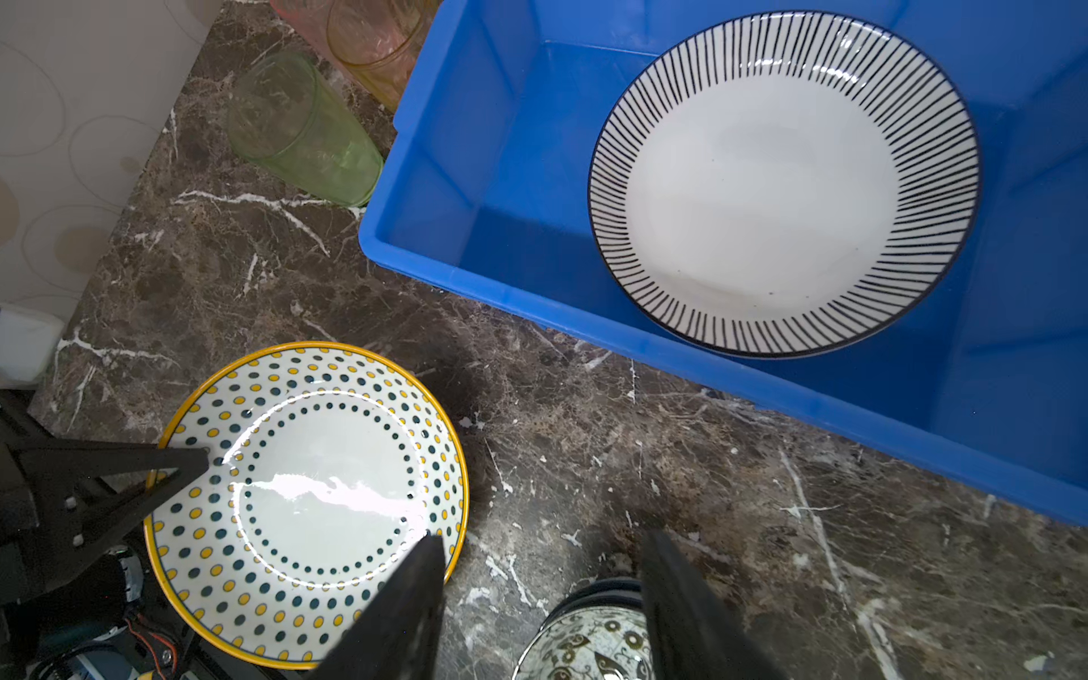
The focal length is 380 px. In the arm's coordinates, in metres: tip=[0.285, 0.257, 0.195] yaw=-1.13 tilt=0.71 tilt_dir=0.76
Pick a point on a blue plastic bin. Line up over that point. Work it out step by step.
Blue plastic bin: pixel (961, 390)
Going straight down, the gripper lands at: (609, 467)
Gap right in the picture ≈ 0.200 m
Gap up in the picture ≈ 0.045 m
Picture right, in the arm's axes = (cos(yaw), sin(yaw)) = (cos(-1.13), sin(-1.13)) = (0.427, -0.904)
Picture up, in the arm's axes = (-sin(yaw), cos(yaw)) = (0.904, 0.427)
Move = gap right × picture right + gap up × picture up = 0.200 × (0.427, -0.904) + 0.045 × (0.904, 0.427) = (0.126, -0.162) m
New position = tip + move = (0.285, 0.257) + (0.126, -0.162) = (0.411, 0.095) m
Distance to move = √(0.126² + (-0.162)²) = 0.205 m
Already lined up (within 0.02 m)? 0.205 ≥ 0.02, so no
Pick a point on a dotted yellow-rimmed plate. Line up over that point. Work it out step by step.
Dotted yellow-rimmed plate: pixel (338, 475)
Going straight down, the gripper lands at: (609, 467)
Gap right in the picture ≈ -0.199 m
Gap up in the picture ≈ -0.007 m
Picture right, in the arm's axes = (cos(yaw), sin(yaw)) = (cos(-1.13), sin(-1.13)) = (0.427, -0.904)
Picture up, in the arm's axes = (-sin(yaw), cos(yaw)) = (0.904, 0.427)
Move = gap right × picture right + gap up × picture up = -0.199 × (0.427, -0.904) + (-0.007) × (0.904, 0.427) = (-0.091, 0.177) m
New position = tip + move = (0.285, 0.257) + (-0.091, 0.177) = (0.194, 0.434) m
Distance to move = √((-0.091)² + 0.177²) = 0.199 m
Already lined up (within 0.02 m)? 0.199 ≥ 0.02, so no
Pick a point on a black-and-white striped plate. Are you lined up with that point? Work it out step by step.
Black-and-white striped plate: pixel (787, 166)
Going straight down, the gripper lands at: (609, 467)
Gap right in the picture ≈ 0.121 m
Gap up in the picture ≈ 0.175 m
Picture right, in the arm's axes = (cos(yaw), sin(yaw)) = (cos(-1.13), sin(-1.13)) = (0.427, -0.904)
Picture up, in the arm's axes = (-sin(yaw), cos(yaw)) = (0.904, 0.427)
Move = gap right × picture right + gap up × picture up = 0.121 × (0.427, -0.904) + 0.175 × (0.904, 0.427) = (0.210, -0.035) m
New position = tip + move = (0.285, 0.257) + (0.210, -0.035) = (0.495, 0.222) m
Distance to move = √(0.210² + (-0.035)²) = 0.213 m
Lined up (within 0.02 m)? 0.213 ≥ 0.02, so no
